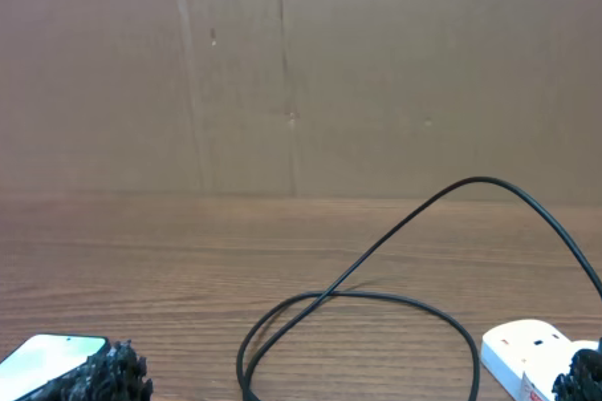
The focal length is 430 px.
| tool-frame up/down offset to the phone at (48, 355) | Down 17.9 centimetres. |
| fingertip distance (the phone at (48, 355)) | 36.8 centimetres. |
